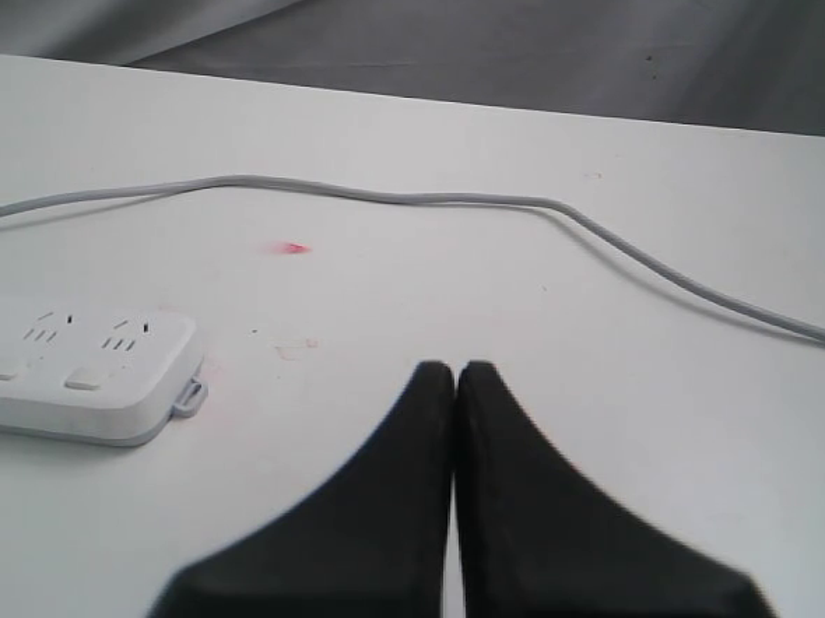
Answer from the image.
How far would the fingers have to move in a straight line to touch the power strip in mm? 271
